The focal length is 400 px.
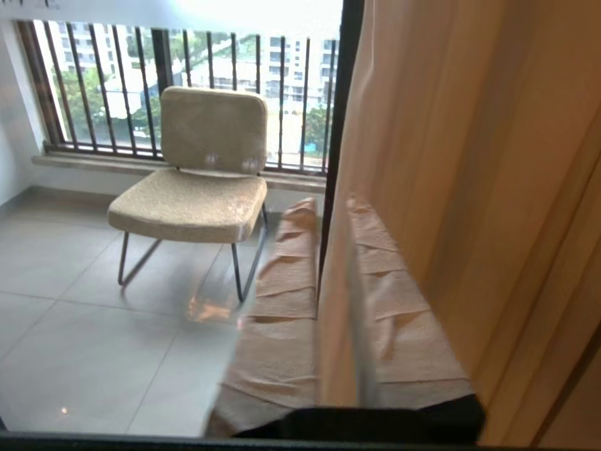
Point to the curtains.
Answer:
(458, 156)

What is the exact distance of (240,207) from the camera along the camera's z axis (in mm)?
1667

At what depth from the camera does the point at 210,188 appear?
5.879ft

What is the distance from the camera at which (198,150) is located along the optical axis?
179.3 cm

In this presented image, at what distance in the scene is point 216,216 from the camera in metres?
1.604

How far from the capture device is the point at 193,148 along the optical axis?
1.792m

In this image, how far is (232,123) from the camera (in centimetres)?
170.9

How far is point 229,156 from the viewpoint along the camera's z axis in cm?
177.0
